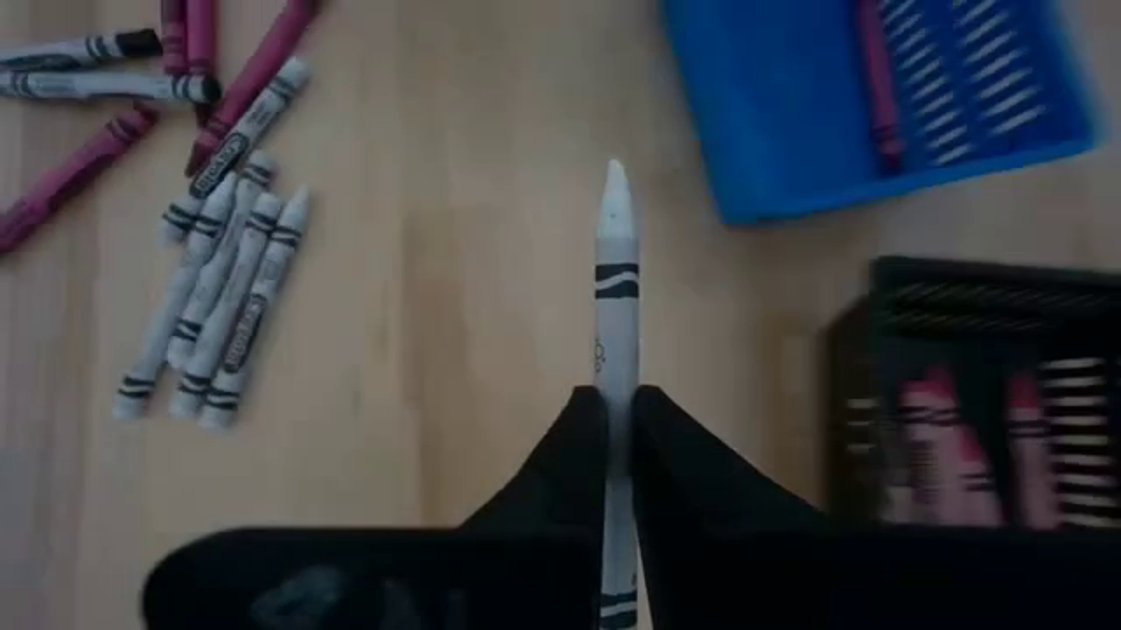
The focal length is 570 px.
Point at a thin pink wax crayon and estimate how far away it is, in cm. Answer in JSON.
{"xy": [63, 182], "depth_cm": 20.0}
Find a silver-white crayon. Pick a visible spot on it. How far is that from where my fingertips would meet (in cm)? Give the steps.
Where the fingertips would meet: pixel (616, 419), depth ≈ 11.0 cm
Silver-white crayon: pixel (228, 387), depth ≈ 19.3 cm
Forward = object depth - fingertip depth = 19.3 - 11.0 = 8.3 cm
Right of the fingertips ≈ -12.5 cm
Down from the fingertips ≈ 0.4 cm
Straight-line distance = sqrt(forward^2 + right^2 + down^2) = sqrt(8.3^2 + (-12.5)^2 + 0.4^2) = 15.0 cm
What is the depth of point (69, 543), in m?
0.19
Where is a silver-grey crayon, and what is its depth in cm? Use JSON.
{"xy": [617, 235], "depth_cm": 9.7}
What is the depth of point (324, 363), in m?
0.20
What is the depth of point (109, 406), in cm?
19.6
